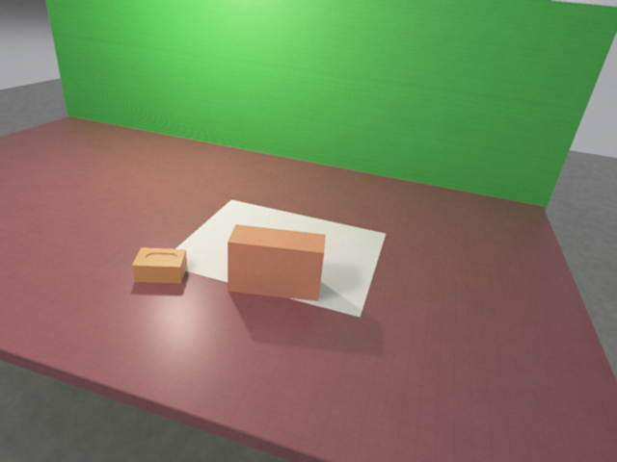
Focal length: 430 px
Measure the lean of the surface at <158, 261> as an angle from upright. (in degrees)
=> 85
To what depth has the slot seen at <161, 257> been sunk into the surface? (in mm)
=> 3
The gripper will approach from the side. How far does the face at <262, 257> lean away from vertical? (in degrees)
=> 0
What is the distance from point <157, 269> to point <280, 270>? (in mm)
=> 248
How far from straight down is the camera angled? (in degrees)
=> 61
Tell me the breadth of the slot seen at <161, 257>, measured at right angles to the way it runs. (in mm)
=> 33
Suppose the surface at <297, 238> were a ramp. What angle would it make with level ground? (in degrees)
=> 0
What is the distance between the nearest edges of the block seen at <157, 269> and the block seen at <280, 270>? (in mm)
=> 98
